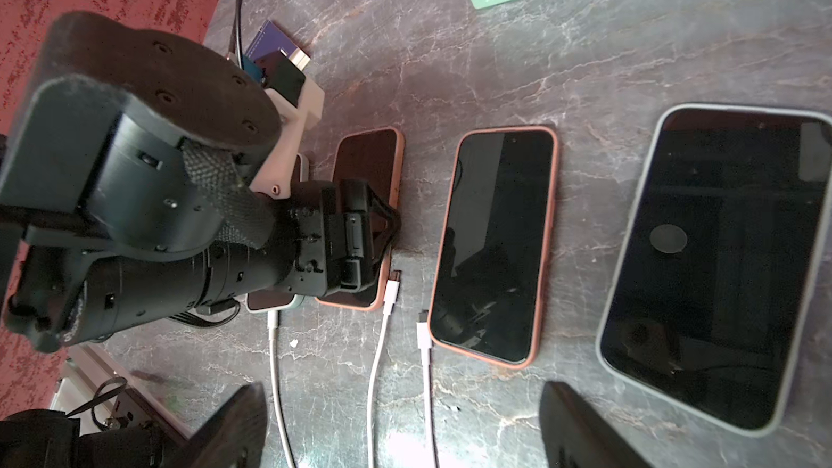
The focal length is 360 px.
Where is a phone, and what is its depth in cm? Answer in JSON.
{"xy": [710, 293], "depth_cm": 18.2}
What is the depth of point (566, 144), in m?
0.251
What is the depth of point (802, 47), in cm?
19.7
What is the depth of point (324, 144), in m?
0.387
